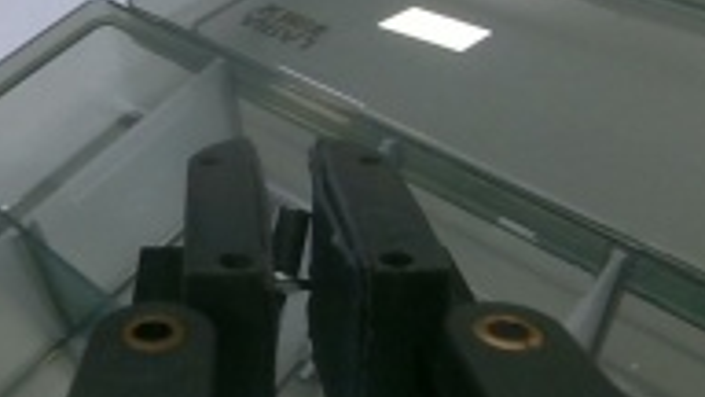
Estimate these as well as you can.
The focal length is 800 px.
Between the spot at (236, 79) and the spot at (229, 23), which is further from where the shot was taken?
the spot at (229, 23)

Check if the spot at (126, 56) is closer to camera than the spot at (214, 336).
no

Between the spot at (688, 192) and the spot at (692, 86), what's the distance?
about 1.5 inches

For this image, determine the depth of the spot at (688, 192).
about 8.3 inches

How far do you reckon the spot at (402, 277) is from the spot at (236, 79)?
about 5.0 inches

